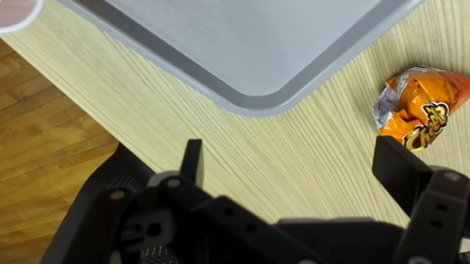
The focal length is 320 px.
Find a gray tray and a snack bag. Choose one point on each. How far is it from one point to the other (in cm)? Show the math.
Gray tray: pixel (252, 27), depth ≈ 31.0 cm
Snack bag: pixel (426, 93), depth ≈ 28.2 cm
Gap across the image ≈ 16.6 cm
Depth gap = 31.0 − 28.2 = 2.8 cm
Straight-line distance = √(gap across the image² + depth gap²) = √(16.6² + 2.8²) = 16.8 cm
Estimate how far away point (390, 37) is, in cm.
31.4
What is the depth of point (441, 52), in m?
0.321
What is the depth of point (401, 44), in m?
0.318
